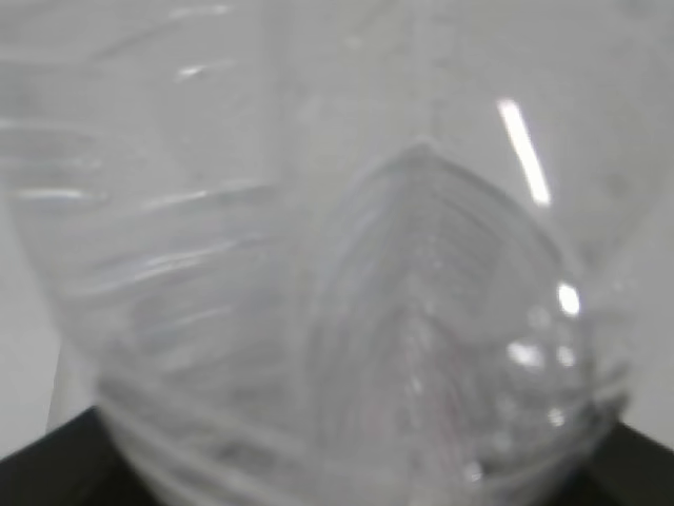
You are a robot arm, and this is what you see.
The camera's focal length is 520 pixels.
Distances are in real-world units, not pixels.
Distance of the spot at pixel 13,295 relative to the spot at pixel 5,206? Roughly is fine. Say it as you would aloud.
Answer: seven centimetres
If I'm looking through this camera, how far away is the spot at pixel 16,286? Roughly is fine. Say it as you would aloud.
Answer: forty-one centimetres
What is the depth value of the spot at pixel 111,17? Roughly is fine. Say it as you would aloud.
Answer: forty-three centimetres
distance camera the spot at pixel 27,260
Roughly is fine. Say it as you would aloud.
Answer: forty-one centimetres
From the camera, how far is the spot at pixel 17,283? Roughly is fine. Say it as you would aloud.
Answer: forty-one centimetres
